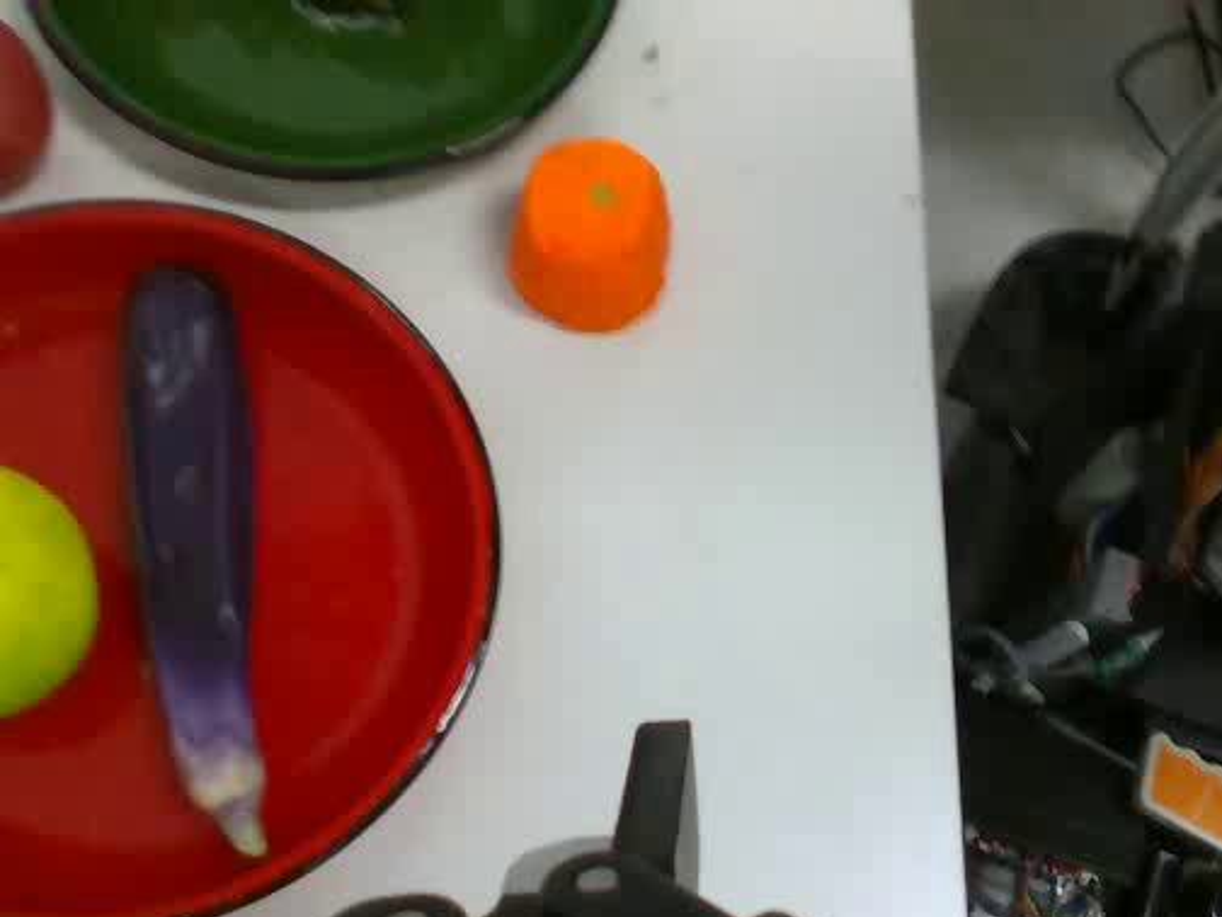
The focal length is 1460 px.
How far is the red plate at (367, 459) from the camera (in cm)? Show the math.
True size ≈ 22.3 cm
Edges: (249, 224), (249, 903)
Size in the image = 903 - 224 = 679 px
Depth = focal length × true size / size in the image = 1460 × 22.3 / 679 = 47.9 cm
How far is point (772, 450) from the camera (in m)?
0.555
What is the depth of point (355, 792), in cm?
47.7
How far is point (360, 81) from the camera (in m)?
0.548
